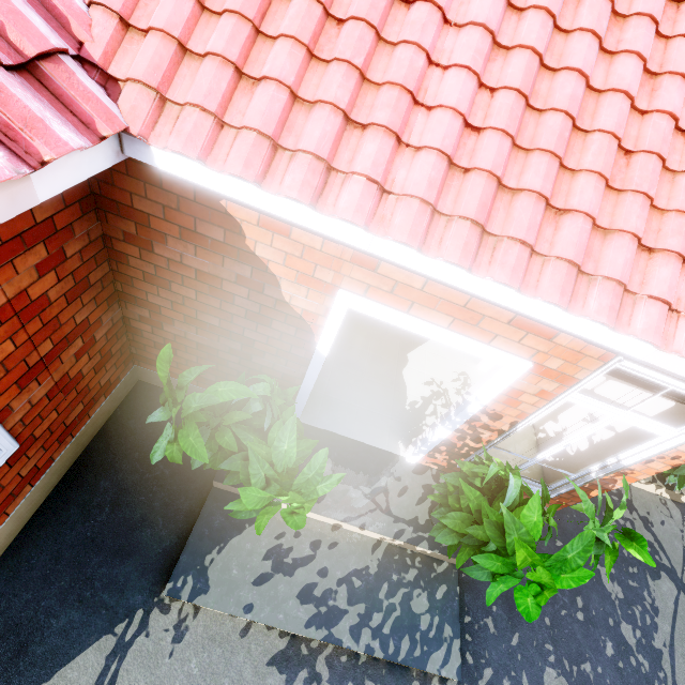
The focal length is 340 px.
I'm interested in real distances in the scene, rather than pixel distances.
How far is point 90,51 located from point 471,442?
447 centimetres

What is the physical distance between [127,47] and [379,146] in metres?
1.52

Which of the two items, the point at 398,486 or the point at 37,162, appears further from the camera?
the point at 398,486

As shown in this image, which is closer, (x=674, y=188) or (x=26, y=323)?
(x=674, y=188)

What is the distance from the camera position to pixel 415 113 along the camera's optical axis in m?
2.10

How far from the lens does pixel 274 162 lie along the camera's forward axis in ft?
6.56

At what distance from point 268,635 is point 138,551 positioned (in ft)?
4.90

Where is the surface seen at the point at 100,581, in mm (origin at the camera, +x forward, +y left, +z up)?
(3156, 2234, -2204)

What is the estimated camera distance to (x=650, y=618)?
4500mm

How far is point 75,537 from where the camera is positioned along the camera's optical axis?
130 inches

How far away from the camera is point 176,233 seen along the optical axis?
2.71 meters

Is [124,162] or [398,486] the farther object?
[398,486]

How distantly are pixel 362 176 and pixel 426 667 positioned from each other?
4.43 meters

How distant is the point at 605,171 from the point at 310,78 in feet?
6.23

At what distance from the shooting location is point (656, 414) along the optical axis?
380cm

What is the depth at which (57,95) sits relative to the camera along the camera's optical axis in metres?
1.68

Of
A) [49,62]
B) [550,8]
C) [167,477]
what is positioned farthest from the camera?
[167,477]

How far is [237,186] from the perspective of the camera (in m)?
2.04

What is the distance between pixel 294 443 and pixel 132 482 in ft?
7.80

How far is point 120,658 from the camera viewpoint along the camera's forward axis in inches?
114

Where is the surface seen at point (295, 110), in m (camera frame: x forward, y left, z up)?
(2.02, 0.28, 1.37)

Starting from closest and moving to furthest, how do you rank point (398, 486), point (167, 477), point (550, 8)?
1. point (550, 8)
2. point (167, 477)
3. point (398, 486)

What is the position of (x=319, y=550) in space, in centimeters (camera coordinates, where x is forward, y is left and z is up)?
(371, 25, -226)
